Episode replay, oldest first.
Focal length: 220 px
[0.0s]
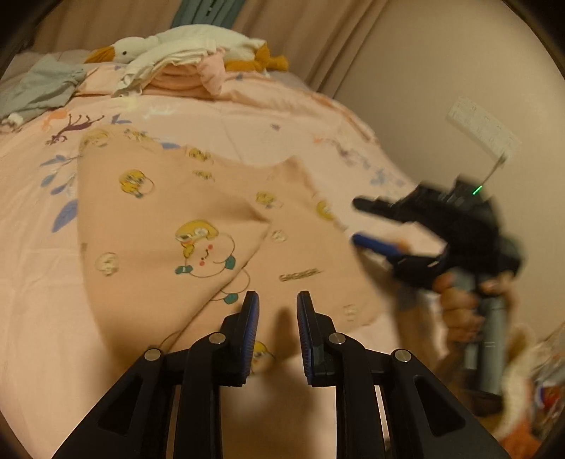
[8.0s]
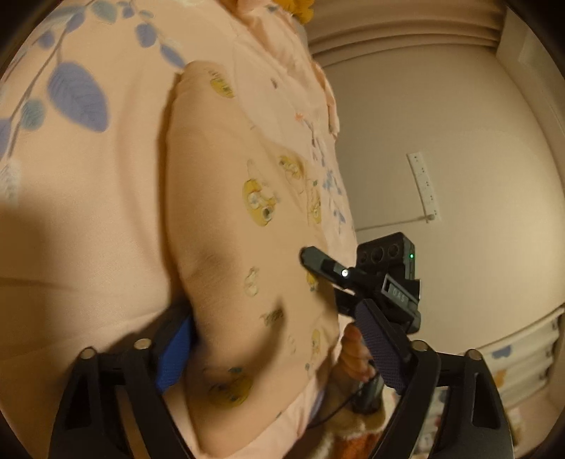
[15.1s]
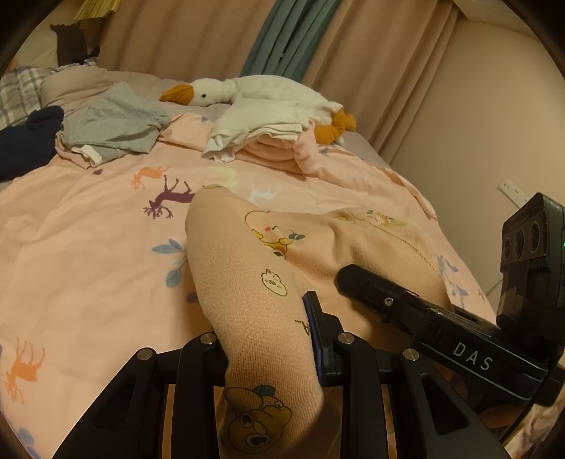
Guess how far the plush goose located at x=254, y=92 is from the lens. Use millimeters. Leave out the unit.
720
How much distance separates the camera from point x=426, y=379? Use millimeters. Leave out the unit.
53
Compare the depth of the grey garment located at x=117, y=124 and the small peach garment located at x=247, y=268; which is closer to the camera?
small peach garment
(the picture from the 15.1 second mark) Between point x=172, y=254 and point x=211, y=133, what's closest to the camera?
point x=172, y=254
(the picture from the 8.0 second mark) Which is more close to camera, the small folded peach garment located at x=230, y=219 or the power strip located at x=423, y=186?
small folded peach garment
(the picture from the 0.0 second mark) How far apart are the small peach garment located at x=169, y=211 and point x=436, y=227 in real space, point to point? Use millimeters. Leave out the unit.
213
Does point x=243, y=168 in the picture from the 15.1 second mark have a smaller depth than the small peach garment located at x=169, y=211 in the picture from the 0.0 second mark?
No
